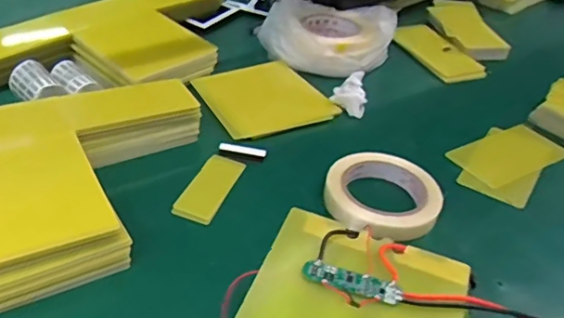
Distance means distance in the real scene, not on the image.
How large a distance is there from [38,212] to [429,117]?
502 mm

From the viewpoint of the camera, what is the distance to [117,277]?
0.435 meters

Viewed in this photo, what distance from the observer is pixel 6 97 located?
60.8cm

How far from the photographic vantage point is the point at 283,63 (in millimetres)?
733

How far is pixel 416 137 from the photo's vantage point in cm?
67.9

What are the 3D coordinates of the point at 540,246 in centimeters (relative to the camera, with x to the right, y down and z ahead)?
(23.6, 8.4, 52.9)

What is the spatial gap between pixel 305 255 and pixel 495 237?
0.244 meters

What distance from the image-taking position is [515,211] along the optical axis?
22.41 inches

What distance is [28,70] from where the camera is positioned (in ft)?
1.896

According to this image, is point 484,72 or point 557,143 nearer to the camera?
point 557,143

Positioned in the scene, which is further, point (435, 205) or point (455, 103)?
point (455, 103)

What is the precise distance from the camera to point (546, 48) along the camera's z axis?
3.215 feet

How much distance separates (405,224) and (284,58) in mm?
324

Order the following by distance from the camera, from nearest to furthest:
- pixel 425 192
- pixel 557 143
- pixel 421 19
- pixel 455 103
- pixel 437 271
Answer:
pixel 437 271
pixel 425 192
pixel 557 143
pixel 455 103
pixel 421 19

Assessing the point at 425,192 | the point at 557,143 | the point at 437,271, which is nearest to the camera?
the point at 437,271

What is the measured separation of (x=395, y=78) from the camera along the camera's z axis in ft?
2.481

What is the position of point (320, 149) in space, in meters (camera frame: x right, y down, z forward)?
(0.040, -0.010, 0.611)

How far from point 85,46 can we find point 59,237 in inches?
13.59

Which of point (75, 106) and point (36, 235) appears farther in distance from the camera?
point (75, 106)

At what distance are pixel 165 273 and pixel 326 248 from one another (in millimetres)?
154

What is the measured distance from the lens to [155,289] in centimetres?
43.7

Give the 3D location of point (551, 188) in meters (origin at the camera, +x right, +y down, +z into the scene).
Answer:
(0.278, 0.034, 0.606)

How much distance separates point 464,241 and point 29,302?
40.0 cm
